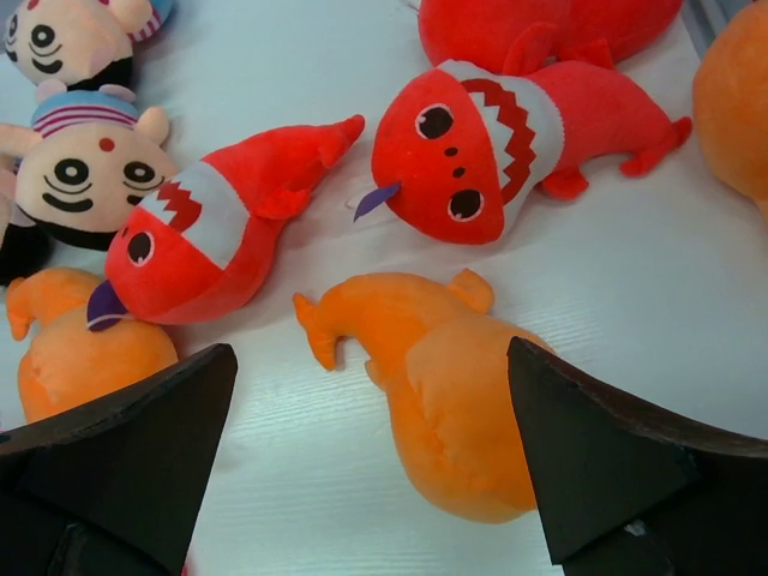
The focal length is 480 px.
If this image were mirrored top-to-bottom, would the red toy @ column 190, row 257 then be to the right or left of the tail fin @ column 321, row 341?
left
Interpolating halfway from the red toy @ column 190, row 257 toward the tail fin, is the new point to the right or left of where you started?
right
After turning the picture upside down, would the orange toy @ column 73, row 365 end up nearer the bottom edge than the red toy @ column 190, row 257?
no
